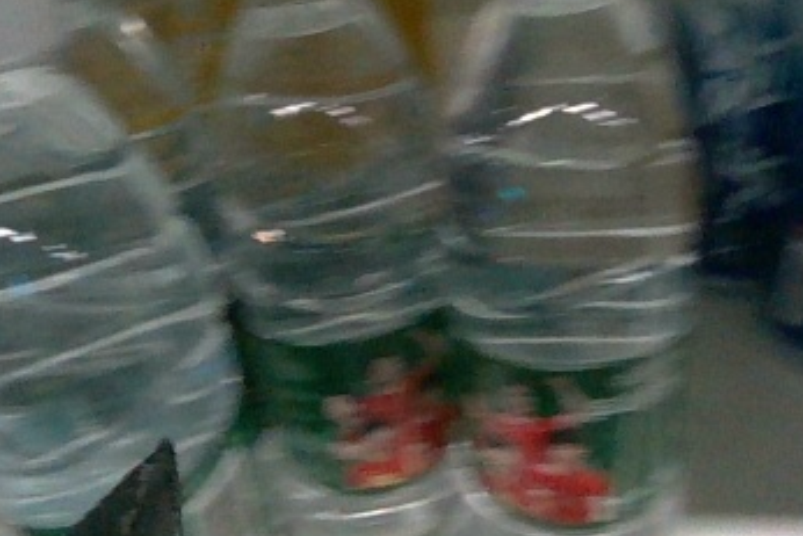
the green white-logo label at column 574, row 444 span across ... 5.6 cm
